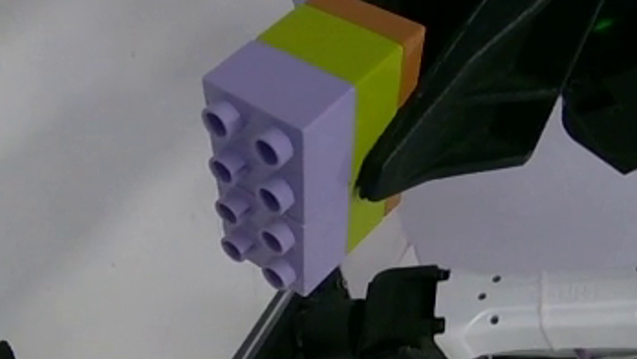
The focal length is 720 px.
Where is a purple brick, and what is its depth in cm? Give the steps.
Location: (280, 116)
Edge pixels: (276, 214), (281, 51)
Size in the image = √((281 - 276)² + (214 - 51)²) = 163 px
Real size ≈ 3.9 cm
Distance = focal length × real size / size in the image = 720 × 3.9 / 163 = 17.2 cm
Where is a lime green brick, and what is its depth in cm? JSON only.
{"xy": [350, 52], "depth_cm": 17.3}
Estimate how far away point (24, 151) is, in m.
0.449
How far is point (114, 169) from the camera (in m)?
0.512
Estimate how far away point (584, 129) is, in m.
0.323
